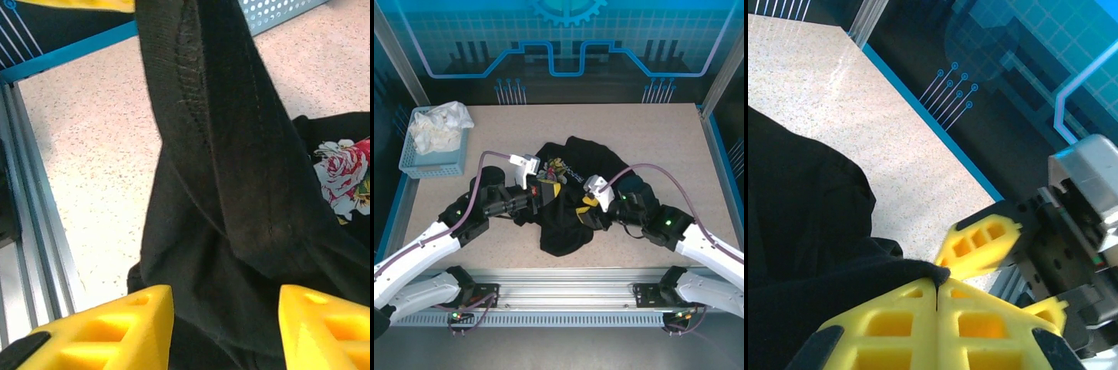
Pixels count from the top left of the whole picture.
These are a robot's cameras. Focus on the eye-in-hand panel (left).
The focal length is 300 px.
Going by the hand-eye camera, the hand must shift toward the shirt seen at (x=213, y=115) up.
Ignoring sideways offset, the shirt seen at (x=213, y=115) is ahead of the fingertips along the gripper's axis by 0.5 in.
